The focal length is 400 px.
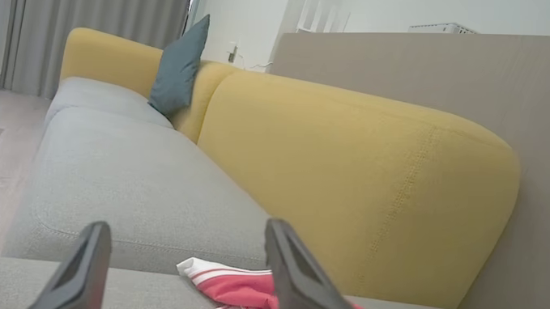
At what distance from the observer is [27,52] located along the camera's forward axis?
3115 millimetres

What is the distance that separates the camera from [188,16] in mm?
3664

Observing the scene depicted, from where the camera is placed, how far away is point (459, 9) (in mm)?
1510

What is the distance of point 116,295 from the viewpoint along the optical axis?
383 millimetres

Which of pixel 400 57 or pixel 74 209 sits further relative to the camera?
pixel 400 57

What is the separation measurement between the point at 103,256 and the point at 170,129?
1608 mm

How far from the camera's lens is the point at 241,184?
4.045 feet

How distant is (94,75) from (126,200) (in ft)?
7.465

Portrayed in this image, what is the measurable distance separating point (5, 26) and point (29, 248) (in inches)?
128.50

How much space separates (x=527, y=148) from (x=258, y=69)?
1.398 metres

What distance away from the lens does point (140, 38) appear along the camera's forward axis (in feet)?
11.576

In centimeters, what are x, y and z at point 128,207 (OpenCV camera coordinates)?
(-25.7, 9.2, 66.4)

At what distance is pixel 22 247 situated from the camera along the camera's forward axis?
537 millimetres

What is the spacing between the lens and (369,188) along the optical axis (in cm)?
79.2

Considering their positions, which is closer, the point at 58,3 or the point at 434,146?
the point at 434,146

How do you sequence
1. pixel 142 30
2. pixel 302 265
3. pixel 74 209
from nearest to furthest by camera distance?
pixel 302 265 < pixel 74 209 < pixel 142 30

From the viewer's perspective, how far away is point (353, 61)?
4.874ft

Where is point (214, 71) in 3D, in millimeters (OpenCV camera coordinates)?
(-280, -380, 1850)

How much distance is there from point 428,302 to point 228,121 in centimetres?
87.6

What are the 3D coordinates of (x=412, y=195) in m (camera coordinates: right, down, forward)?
(0.236, 0.075, 0.758)

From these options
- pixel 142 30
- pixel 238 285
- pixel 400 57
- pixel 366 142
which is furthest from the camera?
pixel 142 30

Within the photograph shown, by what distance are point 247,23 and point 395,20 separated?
890 mm

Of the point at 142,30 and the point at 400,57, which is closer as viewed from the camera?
the point at 400,57
